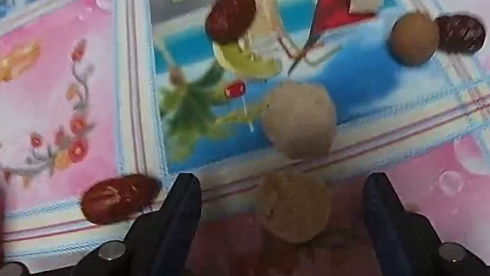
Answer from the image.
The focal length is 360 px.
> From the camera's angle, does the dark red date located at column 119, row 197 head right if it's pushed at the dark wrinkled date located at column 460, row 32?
yes
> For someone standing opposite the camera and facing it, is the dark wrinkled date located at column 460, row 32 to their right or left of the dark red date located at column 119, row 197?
left
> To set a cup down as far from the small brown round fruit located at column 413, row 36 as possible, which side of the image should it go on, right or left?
left
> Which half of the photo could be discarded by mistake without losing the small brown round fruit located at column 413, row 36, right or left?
left
